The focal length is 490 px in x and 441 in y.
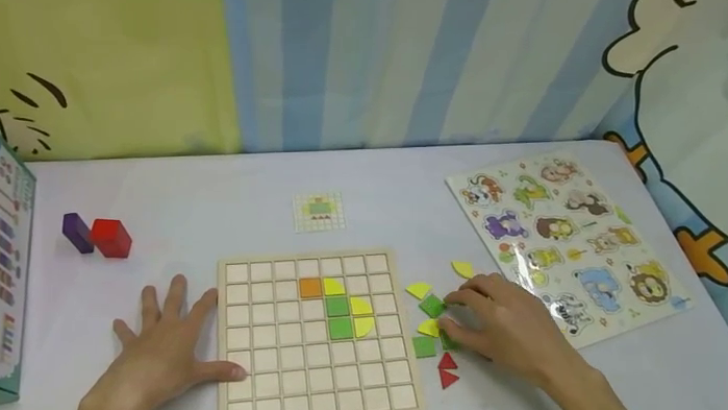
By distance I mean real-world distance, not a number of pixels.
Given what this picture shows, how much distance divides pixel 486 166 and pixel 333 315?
1.151 ft

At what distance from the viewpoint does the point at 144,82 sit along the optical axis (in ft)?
1.925

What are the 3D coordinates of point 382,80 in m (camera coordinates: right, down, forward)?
(0.023, -0.180, 0.645)

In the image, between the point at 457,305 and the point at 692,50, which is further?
the point at 692,50

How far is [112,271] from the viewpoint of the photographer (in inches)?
22.51

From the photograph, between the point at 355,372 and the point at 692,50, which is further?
the point at 692,50

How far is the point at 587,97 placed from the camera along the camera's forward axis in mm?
743

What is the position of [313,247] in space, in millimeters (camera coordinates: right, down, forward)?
(-67, 62, 629)

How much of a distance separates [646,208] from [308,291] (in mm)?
520

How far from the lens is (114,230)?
0.555 metres

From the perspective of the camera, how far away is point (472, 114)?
72.6 cm

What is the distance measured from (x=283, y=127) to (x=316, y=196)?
4.65 inches

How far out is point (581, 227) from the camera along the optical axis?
0.712 meters

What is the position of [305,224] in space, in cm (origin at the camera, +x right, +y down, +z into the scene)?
(-7.9, 2.8, 65.1)

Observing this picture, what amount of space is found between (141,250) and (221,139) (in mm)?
207

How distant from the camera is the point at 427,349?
1.882ft

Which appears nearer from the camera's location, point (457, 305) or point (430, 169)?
point (457, 305)

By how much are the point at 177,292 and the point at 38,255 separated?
193 mm

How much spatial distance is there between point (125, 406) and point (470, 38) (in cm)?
57.7

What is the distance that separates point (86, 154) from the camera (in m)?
0.659

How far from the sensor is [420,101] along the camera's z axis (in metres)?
0.698
